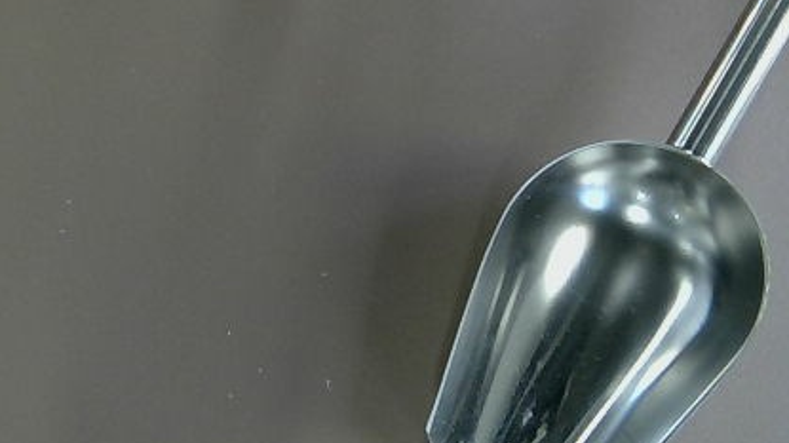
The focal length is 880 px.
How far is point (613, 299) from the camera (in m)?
0.324
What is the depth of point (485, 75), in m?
0.354
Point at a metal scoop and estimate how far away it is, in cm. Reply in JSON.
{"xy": [618, 293], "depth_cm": 32.4}
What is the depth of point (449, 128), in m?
0.352
